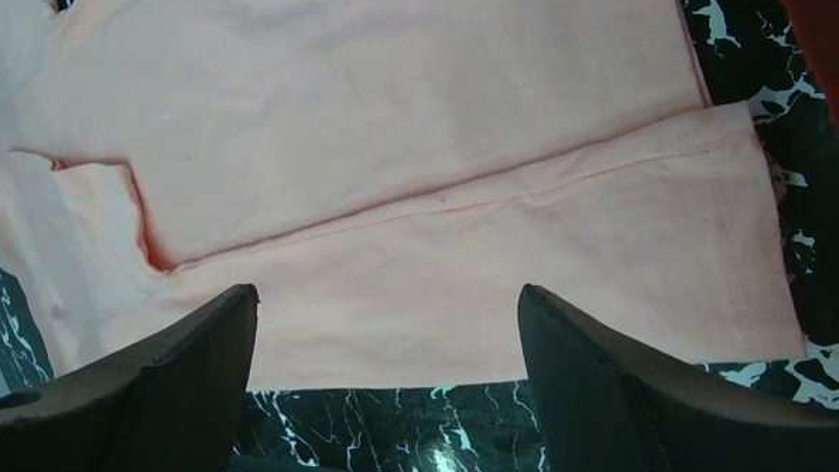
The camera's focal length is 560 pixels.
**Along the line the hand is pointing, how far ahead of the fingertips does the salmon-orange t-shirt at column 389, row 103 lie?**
0.16 metres ahead.

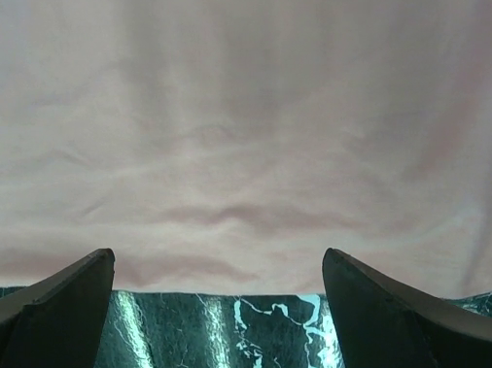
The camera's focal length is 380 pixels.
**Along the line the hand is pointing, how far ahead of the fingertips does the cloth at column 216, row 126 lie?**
0.08 metres ahead.

